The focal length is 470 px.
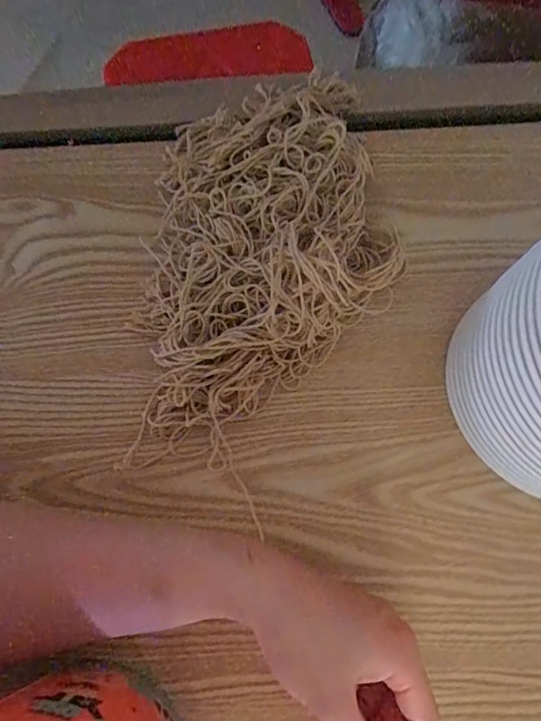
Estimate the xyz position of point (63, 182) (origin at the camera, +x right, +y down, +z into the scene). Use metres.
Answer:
(-0.175, -0.151, 0.394)

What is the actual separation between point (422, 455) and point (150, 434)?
0.603 ft

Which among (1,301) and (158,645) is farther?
(1,301)

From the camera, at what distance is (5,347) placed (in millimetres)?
338

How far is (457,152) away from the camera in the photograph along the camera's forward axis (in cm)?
37.7

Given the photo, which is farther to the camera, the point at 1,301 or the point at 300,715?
the point at 1,301

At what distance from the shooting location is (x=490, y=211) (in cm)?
36.4

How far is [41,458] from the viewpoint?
1.028 ft

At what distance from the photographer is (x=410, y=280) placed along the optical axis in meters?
0.340

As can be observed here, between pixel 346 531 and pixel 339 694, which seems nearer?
pixel 339 694

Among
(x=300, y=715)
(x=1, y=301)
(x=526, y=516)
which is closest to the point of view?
(x=300, y=715)

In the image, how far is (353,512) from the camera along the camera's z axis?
303mm

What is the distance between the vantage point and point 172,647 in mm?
279

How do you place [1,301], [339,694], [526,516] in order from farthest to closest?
[1,301]
[526,516]
[339,694]

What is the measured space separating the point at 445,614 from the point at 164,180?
1.162 ft

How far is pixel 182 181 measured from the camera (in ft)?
1.113

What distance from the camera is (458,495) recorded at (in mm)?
306

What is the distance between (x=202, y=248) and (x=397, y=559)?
0.788 feet

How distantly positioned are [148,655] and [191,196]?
30.1 centimetres

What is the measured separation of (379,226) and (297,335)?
0.109 meters

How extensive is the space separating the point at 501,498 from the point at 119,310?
29.3cm

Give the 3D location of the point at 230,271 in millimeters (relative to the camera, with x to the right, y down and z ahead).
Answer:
(-27, -59, 309)

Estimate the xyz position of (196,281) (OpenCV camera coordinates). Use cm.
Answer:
(-5.0, -5.4, 31.5)
